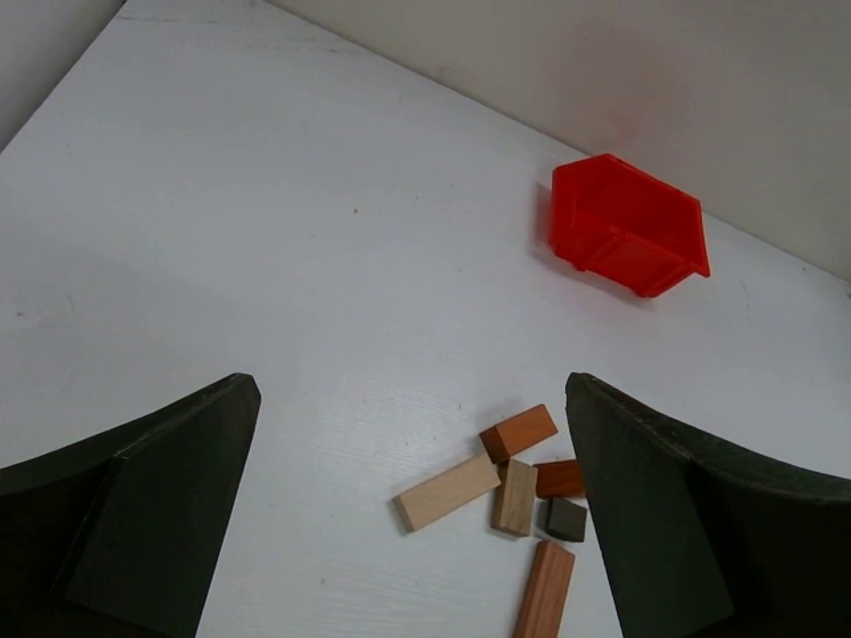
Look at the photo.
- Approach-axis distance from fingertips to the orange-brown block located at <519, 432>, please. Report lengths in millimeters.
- ~130 millimeters
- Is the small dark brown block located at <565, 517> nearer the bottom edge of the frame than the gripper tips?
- Yes
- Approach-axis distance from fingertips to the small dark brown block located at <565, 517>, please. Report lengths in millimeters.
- ~70 millimeters
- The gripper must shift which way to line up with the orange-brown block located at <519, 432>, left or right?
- Right
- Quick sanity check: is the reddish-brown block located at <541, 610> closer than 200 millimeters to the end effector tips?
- No
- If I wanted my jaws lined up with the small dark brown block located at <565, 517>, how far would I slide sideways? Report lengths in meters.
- Right: 0.123 meters
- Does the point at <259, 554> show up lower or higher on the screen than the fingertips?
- Lower
